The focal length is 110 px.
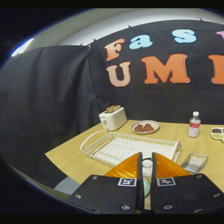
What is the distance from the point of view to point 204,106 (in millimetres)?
554

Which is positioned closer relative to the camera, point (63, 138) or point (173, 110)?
point (173, 110)

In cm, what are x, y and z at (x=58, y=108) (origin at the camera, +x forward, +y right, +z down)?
(107.9, -57.6, -4.6)

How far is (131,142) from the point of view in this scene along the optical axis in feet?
1.942

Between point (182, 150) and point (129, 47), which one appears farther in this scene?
point (129, 47)

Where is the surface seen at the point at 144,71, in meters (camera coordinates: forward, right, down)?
(0.794, 0.241, -0.370)

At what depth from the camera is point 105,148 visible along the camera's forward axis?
0.605 metres

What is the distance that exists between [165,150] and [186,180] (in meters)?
0.465

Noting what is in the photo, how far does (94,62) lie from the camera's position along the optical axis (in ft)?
3.796

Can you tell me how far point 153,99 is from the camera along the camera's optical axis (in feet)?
2.707

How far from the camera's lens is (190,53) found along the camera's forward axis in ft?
1.644

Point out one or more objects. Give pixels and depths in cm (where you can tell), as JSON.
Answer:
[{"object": "white toaster", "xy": [112, 118], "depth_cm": 76.1}, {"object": "spoon", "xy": [147, 163], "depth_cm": 11.5}, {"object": "divided snack tray", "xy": [223, 133], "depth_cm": 36.5}, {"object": "water bottle", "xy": [194, 124]}, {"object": "pale green plate", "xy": [146, 187]}, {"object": "small metal basket", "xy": [194, 162], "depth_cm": 30.4}]

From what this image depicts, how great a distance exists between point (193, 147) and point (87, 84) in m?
1.190

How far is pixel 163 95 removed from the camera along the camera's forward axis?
0.752 meters

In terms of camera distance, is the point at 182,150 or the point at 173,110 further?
the point at 173,110

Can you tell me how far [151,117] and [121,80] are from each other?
0.476m

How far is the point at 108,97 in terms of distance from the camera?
46.42 inches

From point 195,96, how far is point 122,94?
2.124 ft
